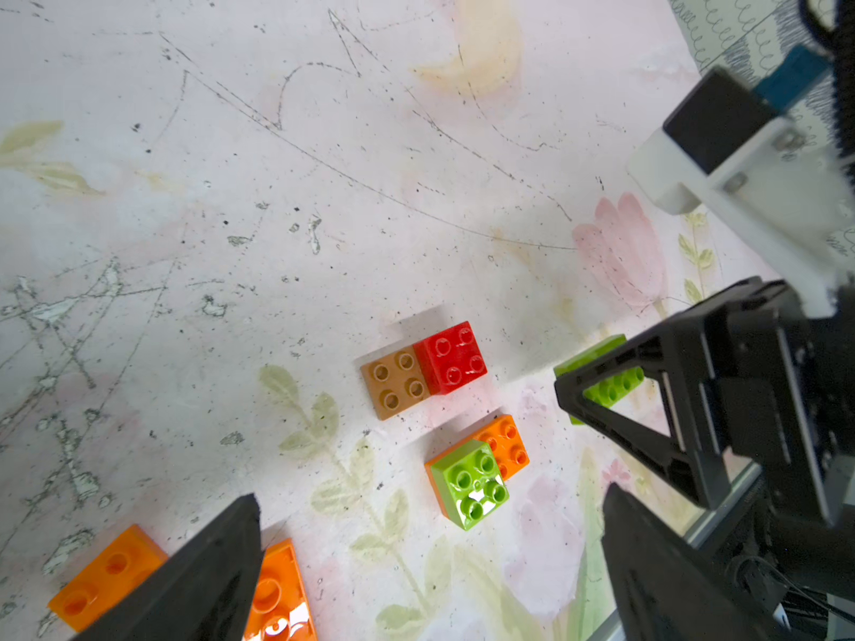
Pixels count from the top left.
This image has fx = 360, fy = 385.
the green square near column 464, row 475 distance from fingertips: 4 in.
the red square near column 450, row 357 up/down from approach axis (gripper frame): Down by 1 in.
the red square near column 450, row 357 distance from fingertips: 5 in.
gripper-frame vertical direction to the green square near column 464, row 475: Down.
